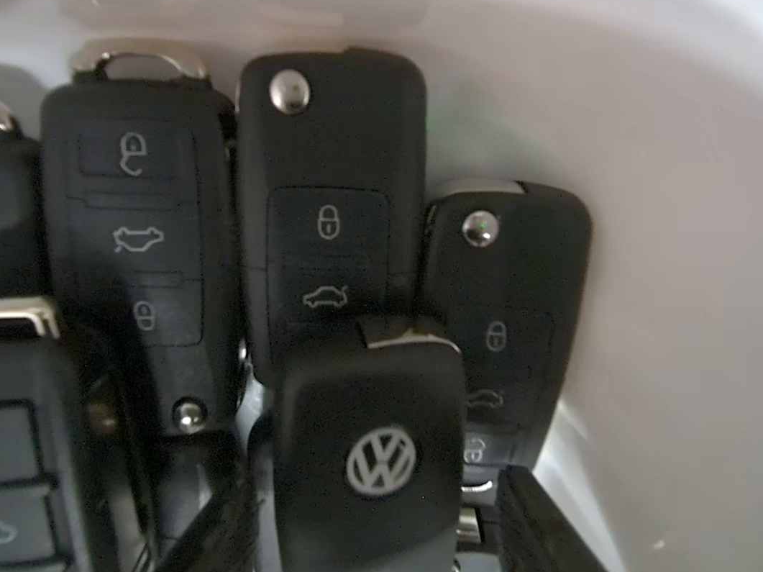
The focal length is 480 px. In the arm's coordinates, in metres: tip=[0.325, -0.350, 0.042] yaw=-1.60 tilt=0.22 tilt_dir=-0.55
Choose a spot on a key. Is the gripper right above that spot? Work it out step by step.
Key: at (369, 513)
Where the gripper would land: (377, 503)
Error right in the picture ≈ -0.002 m
Error up in the picture ≈ 0.011 m (measured in the arm's xy plane; from this camera angle, the point appears below the landing spot)
Picture right, in the arm's axes = (cos(yaw), sin(yaw)) = (cos(-1.60), sin(-1.60)) = (-0.029, -1.000)
Picture up, in the arm's axes = (-sin(yaw), cos(yaw)) = (1.000, -0.029)
Move = error right · picture right + error up · picture up = -0.002 · (-0.029, -1.000) + 0.011 · (1.000, -0.029) = (0.011, 0.002) m
Target = tip + move = (0.325, -0.350) + (0.011, 0.002) = (0.336, -0.348) m
Distance to move = √(0.011² + 0.002²) = 0.011 m
Lined up (within 0.02 m)? 0.011 < 0.02, so yes
